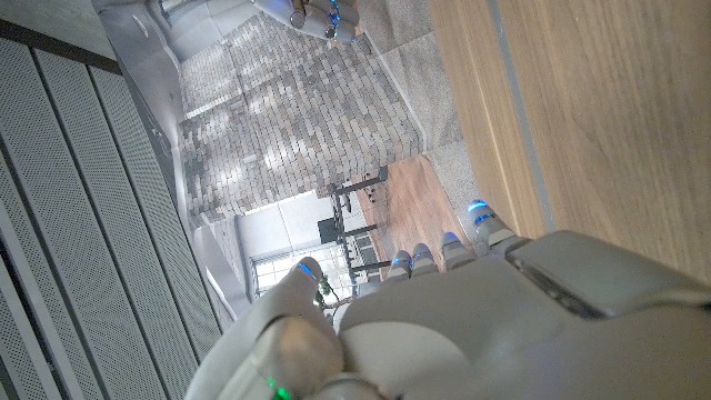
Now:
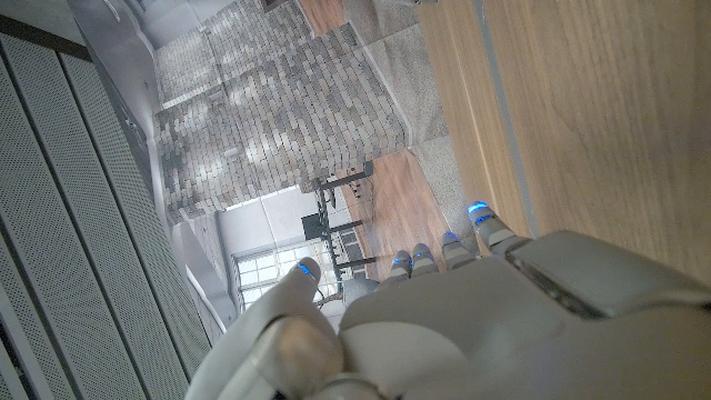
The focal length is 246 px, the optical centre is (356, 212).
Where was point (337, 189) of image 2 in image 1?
[352, 194]
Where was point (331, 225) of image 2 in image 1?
[346, 229]
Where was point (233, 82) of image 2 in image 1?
[253, 92]
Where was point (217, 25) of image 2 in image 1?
[238, 38]
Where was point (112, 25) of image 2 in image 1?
[141, 40]
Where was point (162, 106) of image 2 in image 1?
[186, 115]
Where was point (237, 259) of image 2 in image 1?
[254, 262]
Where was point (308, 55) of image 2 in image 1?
[324, 64]
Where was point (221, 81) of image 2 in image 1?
[241, 91]
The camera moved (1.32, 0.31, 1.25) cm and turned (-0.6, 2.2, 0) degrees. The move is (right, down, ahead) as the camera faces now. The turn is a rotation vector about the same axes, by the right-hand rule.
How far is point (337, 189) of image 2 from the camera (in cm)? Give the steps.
In image 1: (352, 194)
Lens distortion: small
With the camera's turn undone = (352, 194) rotated by (0.6, -2.2, 0) degrees = (343, 191)
Disparity in x = 343 - 337 = 6 px, too small to triangulate
Depth by eye ≈ 62.0 cm
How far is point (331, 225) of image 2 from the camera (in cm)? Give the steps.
In image 1: (346, 229)
Lens distortion: small
With the camera's turn undone = (346, 229) rotated by (0.6, -2.2, 0) degrees = (337, 226)
Disparity in x = 337 - 331 = 6 px, too small to triangulate
Depth by eye ≈ 63.8 cm
